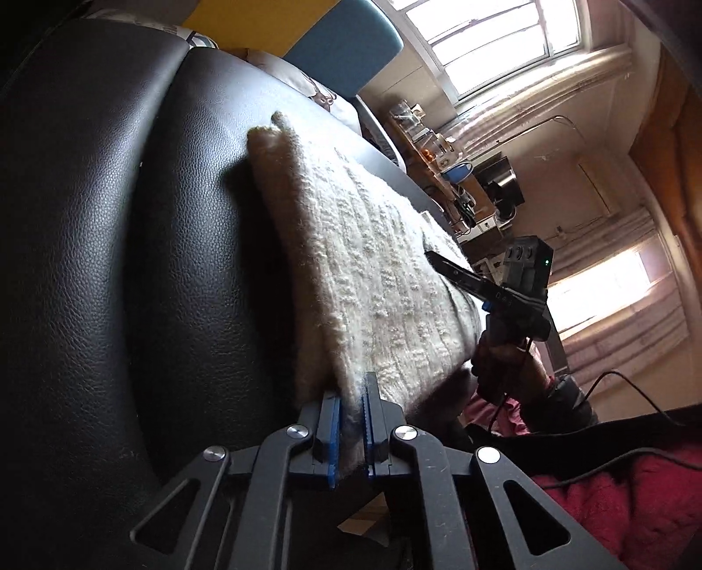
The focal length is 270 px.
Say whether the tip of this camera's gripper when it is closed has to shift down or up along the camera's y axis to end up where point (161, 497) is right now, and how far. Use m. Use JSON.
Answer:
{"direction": "down", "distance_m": 0.018}

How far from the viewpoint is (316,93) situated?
0.650 metres

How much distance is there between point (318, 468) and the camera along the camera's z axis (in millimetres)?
70

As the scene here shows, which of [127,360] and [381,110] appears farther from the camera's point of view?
[381,110]

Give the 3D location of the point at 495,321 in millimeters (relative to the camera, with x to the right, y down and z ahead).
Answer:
(179, 17, 301)

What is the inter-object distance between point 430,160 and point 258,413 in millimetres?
1610

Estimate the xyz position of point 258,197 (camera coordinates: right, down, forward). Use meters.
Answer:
(-0.069, -0.081, 0.181)

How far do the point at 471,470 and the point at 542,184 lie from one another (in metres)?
3.409

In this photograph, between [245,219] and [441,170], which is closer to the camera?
[245,219]

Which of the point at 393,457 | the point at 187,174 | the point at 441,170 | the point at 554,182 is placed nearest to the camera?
the point at 393,457

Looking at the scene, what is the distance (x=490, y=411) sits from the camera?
102.7 cm

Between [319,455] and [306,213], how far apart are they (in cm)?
12.2

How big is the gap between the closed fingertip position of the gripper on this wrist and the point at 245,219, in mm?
122

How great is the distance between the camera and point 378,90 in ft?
3.650

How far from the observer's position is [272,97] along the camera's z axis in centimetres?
27.4

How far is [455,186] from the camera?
71.90 inches

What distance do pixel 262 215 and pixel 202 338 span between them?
103 mm

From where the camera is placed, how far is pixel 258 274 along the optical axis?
15.9cm

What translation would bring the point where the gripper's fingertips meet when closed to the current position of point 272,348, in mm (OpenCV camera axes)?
(-43, -12, 15)

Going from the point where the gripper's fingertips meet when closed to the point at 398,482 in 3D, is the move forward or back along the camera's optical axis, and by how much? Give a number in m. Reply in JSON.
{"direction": "back", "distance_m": 0.063}

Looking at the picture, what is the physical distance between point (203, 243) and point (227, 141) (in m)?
0.110

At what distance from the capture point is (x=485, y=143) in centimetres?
146.0

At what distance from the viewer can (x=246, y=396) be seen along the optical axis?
0.122 metres

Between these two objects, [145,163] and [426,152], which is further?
[426,152]

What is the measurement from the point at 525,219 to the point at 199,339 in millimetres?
3348

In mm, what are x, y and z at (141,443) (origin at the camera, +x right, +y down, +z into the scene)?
(-84, 55, 74)

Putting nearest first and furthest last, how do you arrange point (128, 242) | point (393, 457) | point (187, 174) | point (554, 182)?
point (393, 457), point (128, 242), point (187, 174), point (554, 182)
